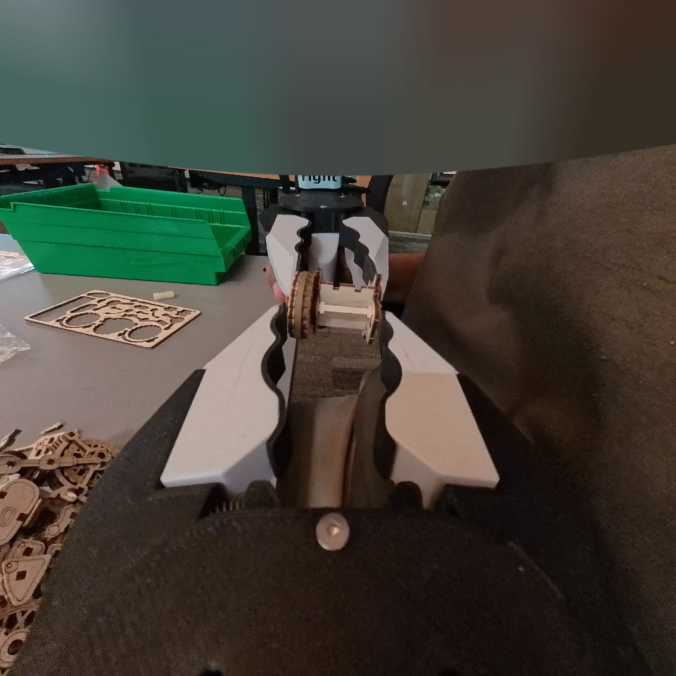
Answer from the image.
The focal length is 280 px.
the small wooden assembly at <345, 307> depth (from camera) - 13.6 cm
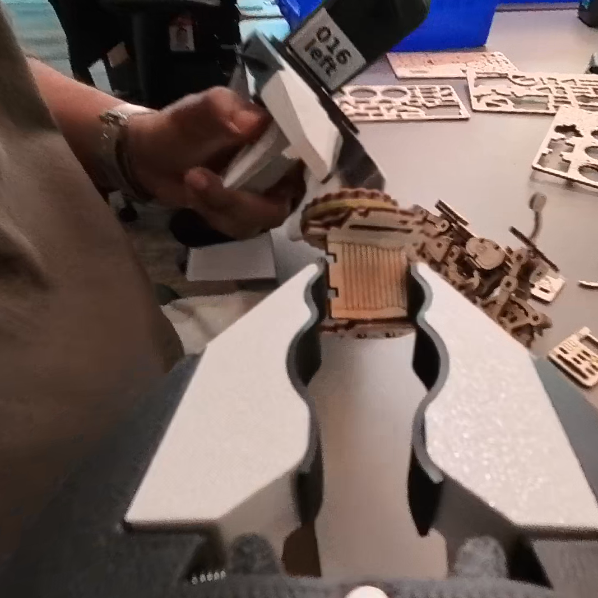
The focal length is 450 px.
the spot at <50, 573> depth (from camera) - 6.3 cm
